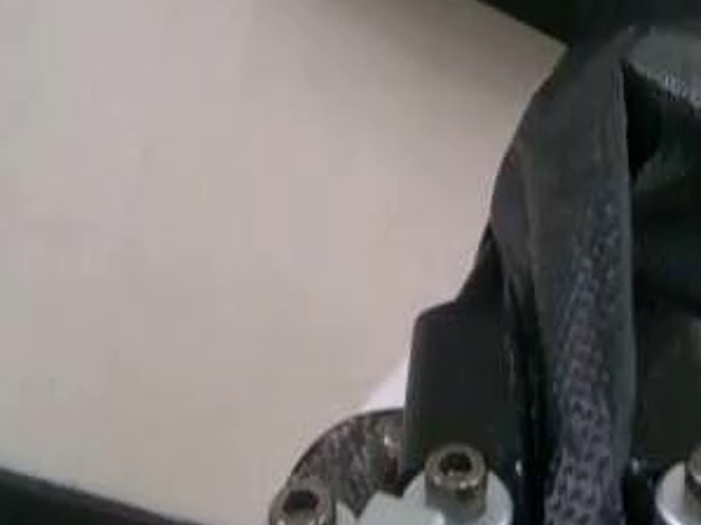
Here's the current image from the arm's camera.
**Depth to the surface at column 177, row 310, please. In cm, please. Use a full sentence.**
From where the picture was taken, the surface at column 177, row 310 is about 56.6 centimetres away.

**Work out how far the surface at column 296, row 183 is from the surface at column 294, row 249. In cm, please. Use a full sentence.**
The direct distance between the surface at column 296, row 183 and the surface at column 294, row 249 works out to 3.6 centimetres.

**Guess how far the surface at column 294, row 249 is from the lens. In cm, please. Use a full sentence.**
The surface at column 294, row 249 lies at roughly 55.3 centimetres from the camera.

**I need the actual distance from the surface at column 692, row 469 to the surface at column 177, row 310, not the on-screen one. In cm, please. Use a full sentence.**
The estimated distance from the surface at column 177, row 310 to the surface at column 692, row 469 is 51.2 centimetres.

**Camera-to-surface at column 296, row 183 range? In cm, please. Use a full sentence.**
The distance from the camera to the surface at column 296, row 183 comes out to 54.0 centimetres.

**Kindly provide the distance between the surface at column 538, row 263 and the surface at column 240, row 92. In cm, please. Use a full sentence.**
The surface at column 538, row 263 and the surface at column 240, row 92 are 43.3 centimetres apart.

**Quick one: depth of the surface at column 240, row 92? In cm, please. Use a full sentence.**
The camera is separated from the surface at column 240, row 92 by 52.4 centimetres.

